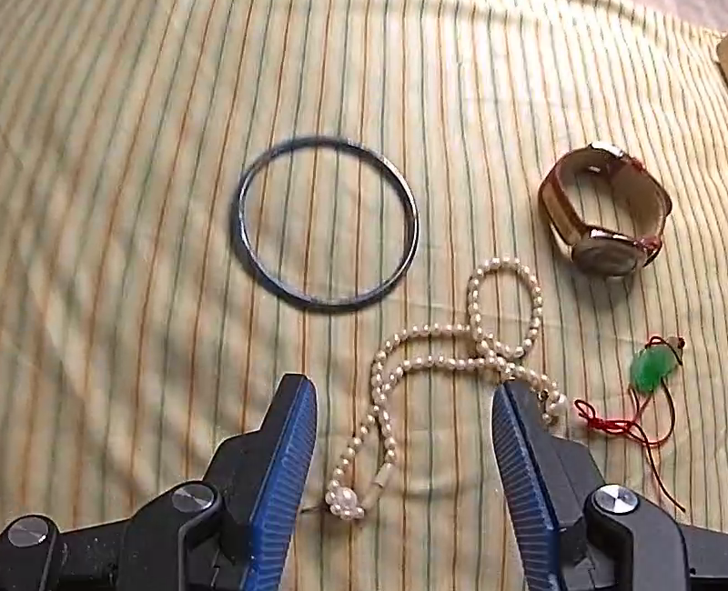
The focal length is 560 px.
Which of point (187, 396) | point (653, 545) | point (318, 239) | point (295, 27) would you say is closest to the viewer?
point (653, 545)

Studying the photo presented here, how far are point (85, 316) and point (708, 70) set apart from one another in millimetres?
389

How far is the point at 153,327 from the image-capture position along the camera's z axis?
0.180 metres

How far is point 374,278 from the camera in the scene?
20.5cm

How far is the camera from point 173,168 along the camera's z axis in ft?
0.650

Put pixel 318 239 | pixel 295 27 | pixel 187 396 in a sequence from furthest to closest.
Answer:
pixel 295 27 → pixel 318 239 → pixel 187 396

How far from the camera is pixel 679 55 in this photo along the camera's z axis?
0.299m

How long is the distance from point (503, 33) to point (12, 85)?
23.9cm

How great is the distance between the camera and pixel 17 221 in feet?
0.580

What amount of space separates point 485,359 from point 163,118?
0.507 ft

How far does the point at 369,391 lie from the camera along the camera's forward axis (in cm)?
19.2

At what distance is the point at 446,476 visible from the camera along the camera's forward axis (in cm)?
18.8

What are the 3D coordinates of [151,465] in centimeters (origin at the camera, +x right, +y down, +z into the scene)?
(-6.8, 5.5, 16.6)

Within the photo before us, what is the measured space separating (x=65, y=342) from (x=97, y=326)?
13mm

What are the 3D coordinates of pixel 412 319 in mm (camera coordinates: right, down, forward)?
(18, 9, 204)

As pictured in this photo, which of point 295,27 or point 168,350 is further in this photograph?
point 295,27

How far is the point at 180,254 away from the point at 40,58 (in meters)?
0.114

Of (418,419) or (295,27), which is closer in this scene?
(418,419)

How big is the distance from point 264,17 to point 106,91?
0.080m

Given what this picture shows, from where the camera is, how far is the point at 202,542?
75mm

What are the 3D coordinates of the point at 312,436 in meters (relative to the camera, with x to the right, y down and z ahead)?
(-0.010, 0.028, 0.109)

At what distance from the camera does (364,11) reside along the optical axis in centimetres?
24.4
